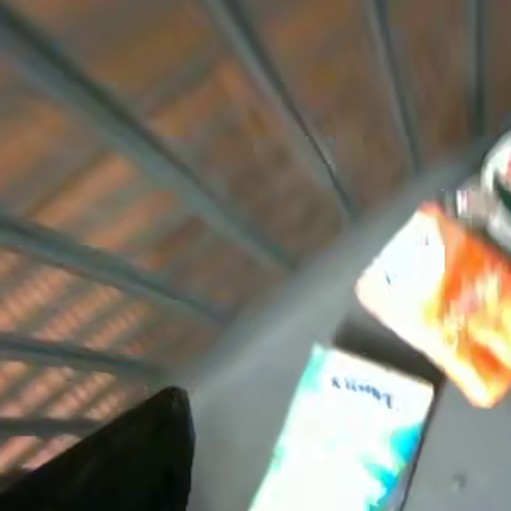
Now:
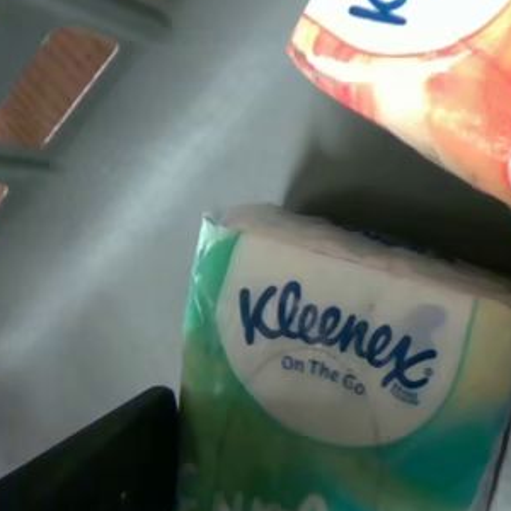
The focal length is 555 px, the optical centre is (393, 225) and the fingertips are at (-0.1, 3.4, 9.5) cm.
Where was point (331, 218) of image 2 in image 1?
[358, 350]
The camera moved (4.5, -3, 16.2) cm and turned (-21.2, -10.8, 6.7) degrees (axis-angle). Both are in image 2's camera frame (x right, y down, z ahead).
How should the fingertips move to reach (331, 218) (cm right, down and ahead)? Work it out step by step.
In image 1: (358, 350)
Lens distortion: small
Without the rotation = (358, 350) rotated by (21.2, 10.8, -6.7) degrees = (466, 139)
Shift in x = 466 − 331 = 135 px
Pixels from centre = 466 − 393 = 73 px
Depth = (focal length × move right − pixels from centre × move ahead) ÷ shift = (555 × 4.5 − 73 × 16.2) ÷ 135 = (2497.5 − 1182.6) ÷ 135 = 1314.9 ÷ 135 = 9.7 cm
Right of the camera = (x − centre x) × depth ÷ focal length = (331 − 393) × 9.7 ÷ 555 = -1.1 cm
Down from the camera = (y − centre y) × depth ÷ focal length = (218 − 225) × 9.7 ÷ 555 = -0.1 cm
Offset = (right, down, depth) − fingertips = (-1.1, -0.1, 9.7) − (-0.1, 3.4, 9.5) = (-1.0, -3.5, 0.2) cm
Would closing now pinch that exact spot? no
